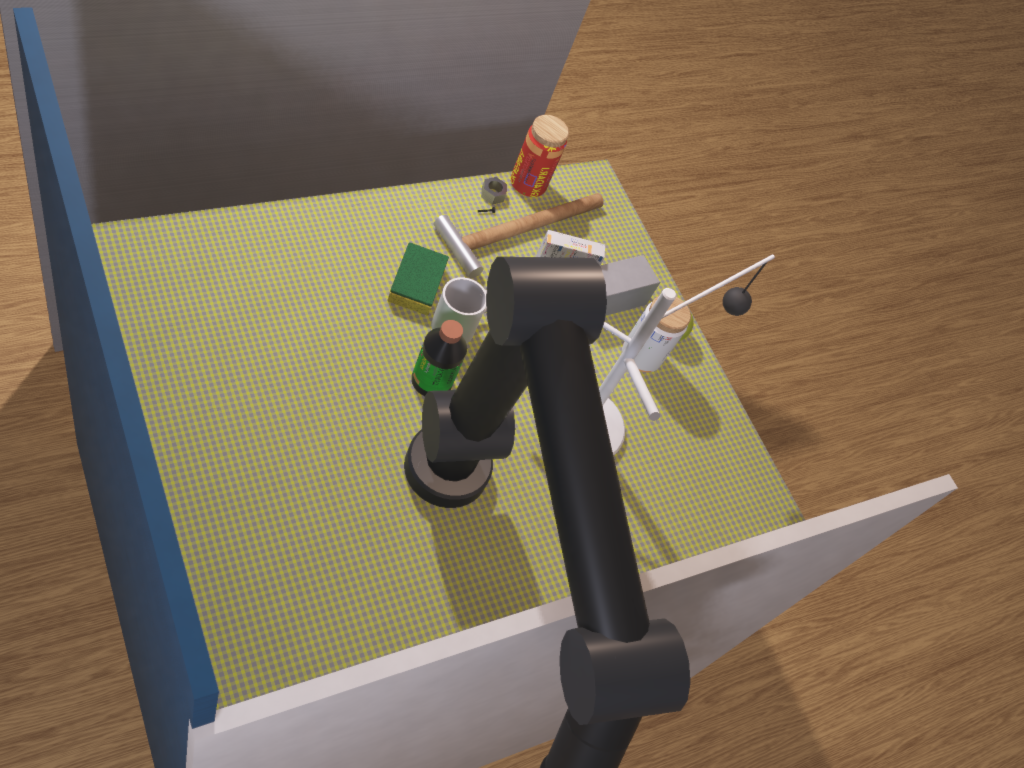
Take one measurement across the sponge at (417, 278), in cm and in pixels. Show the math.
Actual span ≈ 6.6 cm
Opposite edges: (397, 271), (438, 286)
Apparent span = √((438 - 397)² + (286 - 271)²) = 44 px
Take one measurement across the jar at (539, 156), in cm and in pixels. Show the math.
Actual span ≈ 13.8 cm
Opposite edges: (524, 194), (555, 117)
Apparent span = √((555 - 524)² + (194 - 117)²) = 83 px
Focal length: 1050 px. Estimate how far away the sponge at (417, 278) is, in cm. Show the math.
Distance = focal length × actual span / apparent span = 1050 × 6.6 / 44 = 157.5 cm
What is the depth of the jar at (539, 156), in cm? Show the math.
Distance = focal length × actual span / apparent span = 1050 × 13.8 / 83 = 174.6 cm
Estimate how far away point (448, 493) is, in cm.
140.3
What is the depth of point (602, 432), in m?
1.042
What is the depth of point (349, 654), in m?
1.291
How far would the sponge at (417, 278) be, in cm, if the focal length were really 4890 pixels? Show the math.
Distance = focal length × actual span / apparent span = 4890 × 6.6 / 44 = 733.5 cm
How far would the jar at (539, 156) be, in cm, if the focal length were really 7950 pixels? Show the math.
Distance = focal length × actual span / apparent span = 7950 × 13.8 / 83 = 1321.8 cm
